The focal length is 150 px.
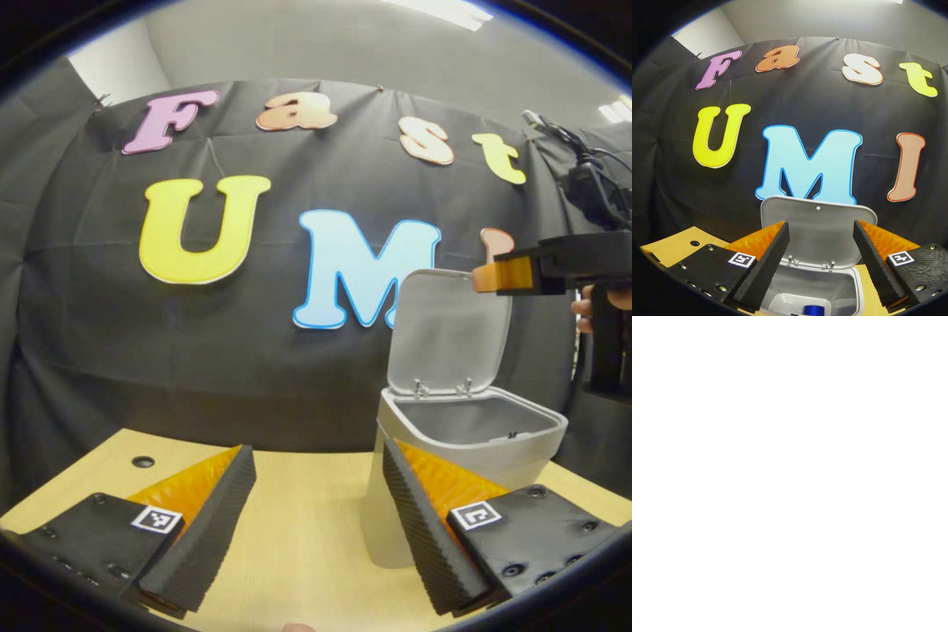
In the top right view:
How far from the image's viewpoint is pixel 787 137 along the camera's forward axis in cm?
47.0

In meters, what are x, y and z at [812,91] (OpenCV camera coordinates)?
(0.073, -0.278, 0.476)

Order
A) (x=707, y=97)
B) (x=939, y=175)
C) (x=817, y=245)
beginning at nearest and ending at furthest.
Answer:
(x=817, y=245) → (x=939, y=175) → (x=707, y=97)

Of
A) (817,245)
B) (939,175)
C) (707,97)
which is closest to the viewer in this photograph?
(817,245)

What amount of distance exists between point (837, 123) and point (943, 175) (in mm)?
528

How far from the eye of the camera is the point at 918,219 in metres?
0.380

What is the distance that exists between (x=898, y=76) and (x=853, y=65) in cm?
21.5

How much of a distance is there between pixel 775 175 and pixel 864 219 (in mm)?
338

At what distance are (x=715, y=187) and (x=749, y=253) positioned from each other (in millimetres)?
555

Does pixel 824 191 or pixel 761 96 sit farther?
pixel 761 96

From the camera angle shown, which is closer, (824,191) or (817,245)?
(817,245)

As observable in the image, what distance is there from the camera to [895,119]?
0.398 m

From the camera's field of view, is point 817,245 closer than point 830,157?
Yes

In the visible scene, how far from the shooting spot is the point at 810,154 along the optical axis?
447 millimetres

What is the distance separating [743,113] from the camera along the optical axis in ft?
1.710

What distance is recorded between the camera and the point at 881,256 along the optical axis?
59 mm

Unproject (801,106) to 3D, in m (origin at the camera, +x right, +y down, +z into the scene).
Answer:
(0.034, -0.203, 0.479)

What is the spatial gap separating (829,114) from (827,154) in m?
0.156

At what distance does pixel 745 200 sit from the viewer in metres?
0.514

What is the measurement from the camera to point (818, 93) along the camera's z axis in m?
0.471

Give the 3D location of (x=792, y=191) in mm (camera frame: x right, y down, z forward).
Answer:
(6, 121, 454)

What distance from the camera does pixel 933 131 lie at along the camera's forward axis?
0.357 m

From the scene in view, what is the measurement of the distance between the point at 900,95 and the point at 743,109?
0.631m
